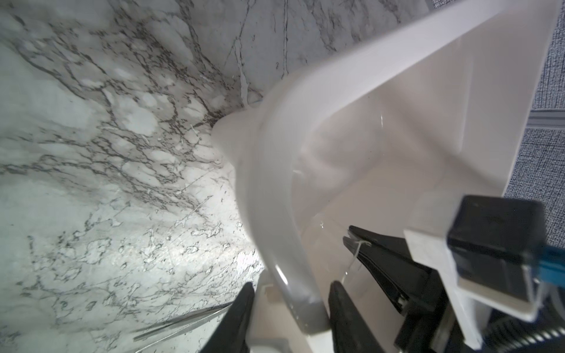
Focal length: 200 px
Query: depth from camera for point (191, 28)
(A) 24.9cm
(B) 36.4cm
(C) 11.6cm
(D) 17.0cm
Result: (D)
Query: At what distance from the camera does point (193, 310) appear?
(A) 24.0cm
(B) 44.1cm
Result: (A)
Query: Based on this photo, what's the distance between point (261, 48) and point (193, 310)?
(A) 29.3cm
(B) 15.1cm
Result: (A)
